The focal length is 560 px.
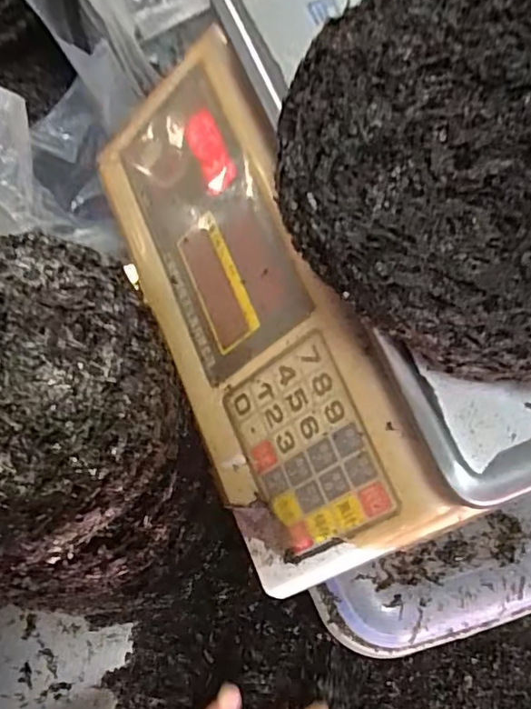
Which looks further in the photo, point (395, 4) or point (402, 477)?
point (395, 4)

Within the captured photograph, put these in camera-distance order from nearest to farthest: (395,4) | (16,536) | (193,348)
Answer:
(16,536)
(395,4)
(193,348)

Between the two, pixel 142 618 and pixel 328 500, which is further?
pixel 142 618

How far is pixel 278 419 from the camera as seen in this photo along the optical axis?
1.046 feet

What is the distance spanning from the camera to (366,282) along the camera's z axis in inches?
9.50

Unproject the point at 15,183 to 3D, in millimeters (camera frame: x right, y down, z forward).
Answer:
(-224, -134, 568)

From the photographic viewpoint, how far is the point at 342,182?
0.27m

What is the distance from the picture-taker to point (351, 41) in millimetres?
300

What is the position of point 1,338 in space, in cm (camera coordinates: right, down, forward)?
(-15.4, 0.0, 34.3)

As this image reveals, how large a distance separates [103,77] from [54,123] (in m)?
0.06

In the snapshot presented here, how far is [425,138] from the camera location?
0.27m

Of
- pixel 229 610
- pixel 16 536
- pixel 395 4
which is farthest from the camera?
pixel 229 610

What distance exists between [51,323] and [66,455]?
90 millimetres

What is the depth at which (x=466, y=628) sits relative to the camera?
1.057 feet

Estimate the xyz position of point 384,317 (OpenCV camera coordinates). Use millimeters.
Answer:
(48, -9, 238)

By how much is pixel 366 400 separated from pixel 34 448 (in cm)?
17.6

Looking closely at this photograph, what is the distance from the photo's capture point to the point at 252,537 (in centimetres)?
31.2

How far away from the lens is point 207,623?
421 mm

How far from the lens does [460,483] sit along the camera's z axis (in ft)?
0.81

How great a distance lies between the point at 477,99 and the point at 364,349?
0.374ft

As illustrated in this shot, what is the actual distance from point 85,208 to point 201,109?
211 mm

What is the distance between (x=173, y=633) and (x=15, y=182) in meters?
0.42
